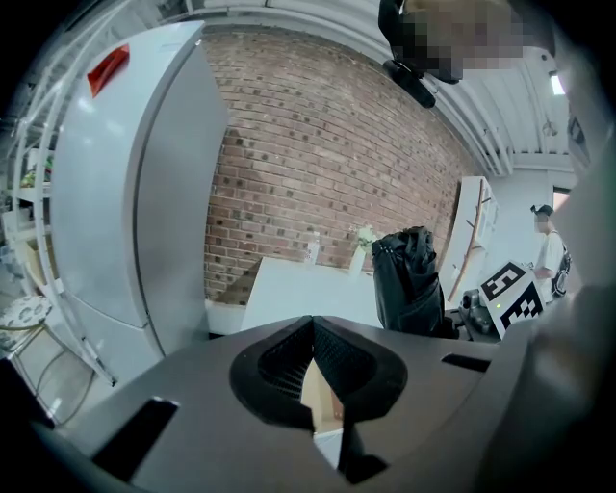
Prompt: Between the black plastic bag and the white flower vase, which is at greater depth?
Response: white flower vase

